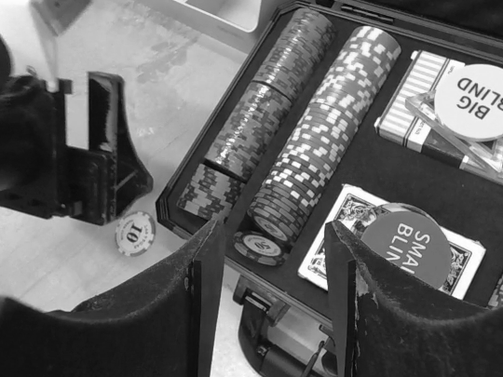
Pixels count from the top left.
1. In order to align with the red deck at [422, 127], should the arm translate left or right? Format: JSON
{"estimate": "right"}
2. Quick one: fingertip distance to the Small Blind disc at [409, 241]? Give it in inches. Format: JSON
{"estimate_in": 4.1}
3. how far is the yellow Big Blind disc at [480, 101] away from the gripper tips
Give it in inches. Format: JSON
{"estimate_in": 6.3}
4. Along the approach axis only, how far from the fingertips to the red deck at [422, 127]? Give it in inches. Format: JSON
{"estimate_in": 4.2}
